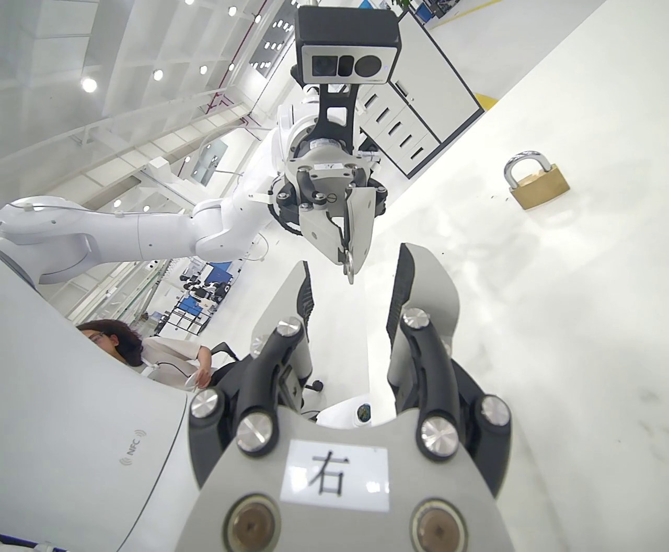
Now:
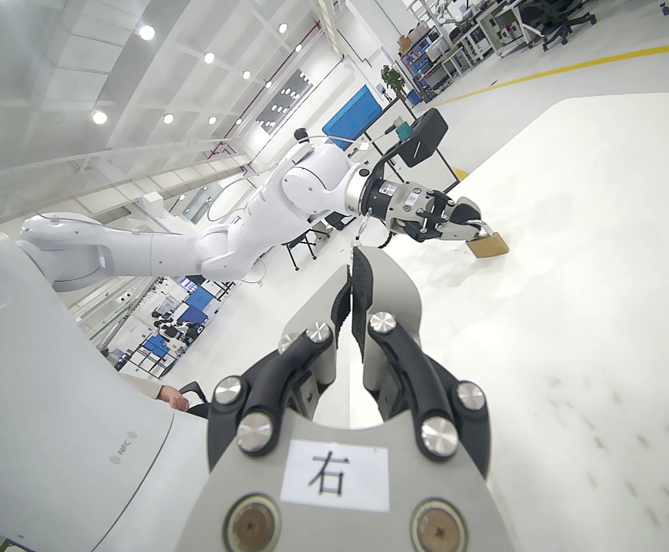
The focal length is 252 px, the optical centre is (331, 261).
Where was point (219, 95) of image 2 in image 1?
[207, 39]
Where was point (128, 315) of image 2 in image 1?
[160, 281]
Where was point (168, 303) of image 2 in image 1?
[194, 266]
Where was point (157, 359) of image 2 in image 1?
[192, 318]
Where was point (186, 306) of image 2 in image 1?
[211, 267]
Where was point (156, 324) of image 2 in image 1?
[185, 287]
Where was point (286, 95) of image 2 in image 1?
[279, 29]
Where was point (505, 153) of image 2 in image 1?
[554, 62]
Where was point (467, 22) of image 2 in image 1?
out of view
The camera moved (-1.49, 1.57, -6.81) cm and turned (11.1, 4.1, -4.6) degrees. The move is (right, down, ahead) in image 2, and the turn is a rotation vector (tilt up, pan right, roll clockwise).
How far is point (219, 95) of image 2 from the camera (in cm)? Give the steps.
In image 1: (207, 39)
Lens distortion: too large to triangulate
Estimated depth ≈ 473.3 cm
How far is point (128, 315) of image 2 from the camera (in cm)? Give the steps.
In image 1: (160, 281)
Lens distortion: too large to triangulate
Estimated depth ≈ 421.2 cm
